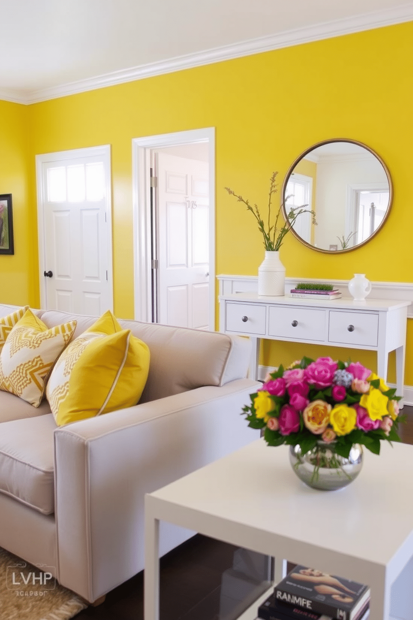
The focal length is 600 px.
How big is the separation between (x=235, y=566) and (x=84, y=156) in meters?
4.73

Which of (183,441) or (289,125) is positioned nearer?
(183,441)

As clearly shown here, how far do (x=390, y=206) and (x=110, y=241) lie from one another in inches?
105

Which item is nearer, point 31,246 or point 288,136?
point 288,136

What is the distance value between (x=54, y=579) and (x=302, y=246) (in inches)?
119

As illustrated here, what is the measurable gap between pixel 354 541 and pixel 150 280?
434 cm

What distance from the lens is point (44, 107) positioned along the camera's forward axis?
5996mm

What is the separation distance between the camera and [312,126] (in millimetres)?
4234

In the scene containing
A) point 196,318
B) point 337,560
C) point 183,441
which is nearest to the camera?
point 337,560

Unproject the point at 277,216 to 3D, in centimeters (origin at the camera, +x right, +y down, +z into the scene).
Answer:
(53, -70, 447)

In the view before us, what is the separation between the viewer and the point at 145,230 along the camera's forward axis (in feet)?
17.6

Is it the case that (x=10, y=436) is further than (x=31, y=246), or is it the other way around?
(x=31, y=246)

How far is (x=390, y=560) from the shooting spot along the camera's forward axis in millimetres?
1151

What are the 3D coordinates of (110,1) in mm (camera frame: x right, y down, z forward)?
(-599, -1927, 3723)

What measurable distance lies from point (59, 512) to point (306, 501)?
79cm

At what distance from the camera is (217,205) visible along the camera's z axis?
4.80m

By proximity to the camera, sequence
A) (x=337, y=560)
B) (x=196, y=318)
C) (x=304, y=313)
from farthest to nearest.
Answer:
(x=196, y=318) → (x=304, y=313) → (x=337, y=560)

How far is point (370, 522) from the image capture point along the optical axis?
4.25 feet

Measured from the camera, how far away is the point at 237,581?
162 cm

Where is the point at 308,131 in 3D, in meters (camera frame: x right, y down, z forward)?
(0.73, -1.28, 4.25)

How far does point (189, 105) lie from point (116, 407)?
3407 mm

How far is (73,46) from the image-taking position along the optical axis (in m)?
4.60

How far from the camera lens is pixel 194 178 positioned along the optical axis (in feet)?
19.1
